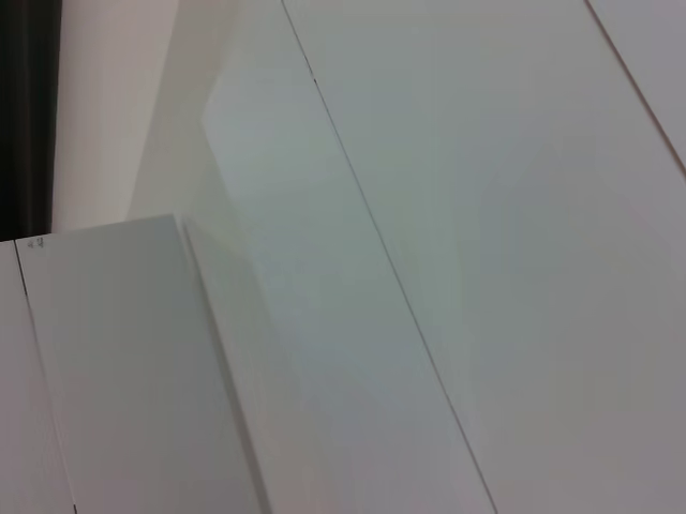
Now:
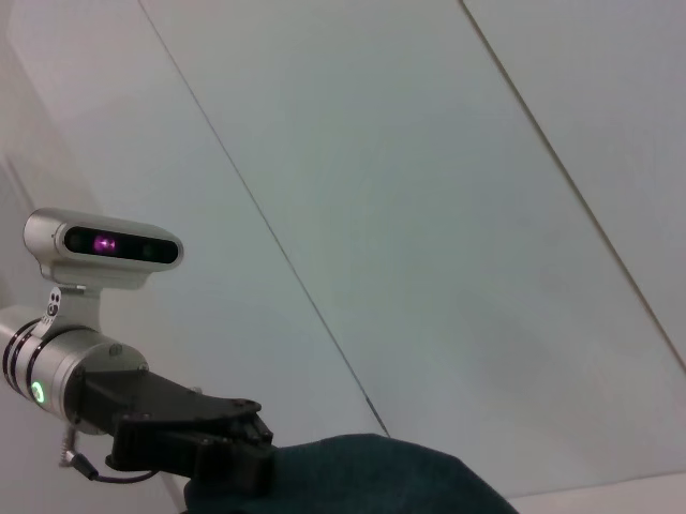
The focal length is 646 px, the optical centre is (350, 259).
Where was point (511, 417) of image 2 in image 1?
out of view
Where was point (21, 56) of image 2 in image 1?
[211, 136]
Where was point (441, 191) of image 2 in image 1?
[620, 328]
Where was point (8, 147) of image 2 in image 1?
[186, 213]
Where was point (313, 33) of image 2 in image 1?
[494, 148]
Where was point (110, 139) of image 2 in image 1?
[278, 221]
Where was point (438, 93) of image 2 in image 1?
[629, 225]
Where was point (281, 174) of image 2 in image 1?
[440, 279]
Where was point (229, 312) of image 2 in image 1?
[366, 407]
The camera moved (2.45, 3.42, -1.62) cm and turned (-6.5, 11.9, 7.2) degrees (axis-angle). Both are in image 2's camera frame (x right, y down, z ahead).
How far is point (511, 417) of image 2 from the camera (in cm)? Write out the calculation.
Same point in image 1: out of view, so can't triangulate
Depth ≈ 61.9 cm
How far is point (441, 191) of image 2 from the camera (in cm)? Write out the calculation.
Same point in image 1: (620, 328)
Lens distortion: small
Without the rotation = (620, 328) rotated by (6.5, -11.9, -7.2) degrees = (474, 228)
Shift in y = 228 - 191 = 37 px
Pixels from centre = 228 - 259 = -31 px
Depth = (focal length · move down - pixels from centre · move ahead) / shift = (646 · 3.42 - (-31) · (-1.62)) / 37 = (2209.32 - 50.22) / 37 = 2159.1 / 37 = 58.4 cm
